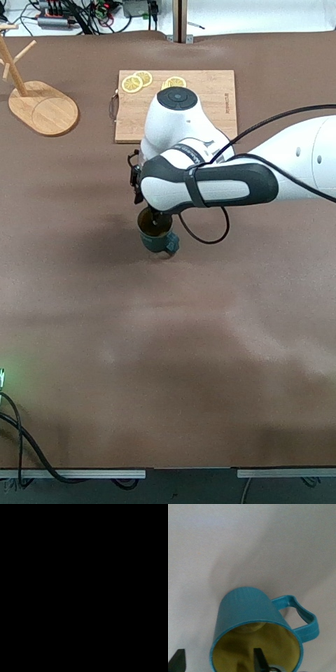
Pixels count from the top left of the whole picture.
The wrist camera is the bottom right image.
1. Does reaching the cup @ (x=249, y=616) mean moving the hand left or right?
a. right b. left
a. right
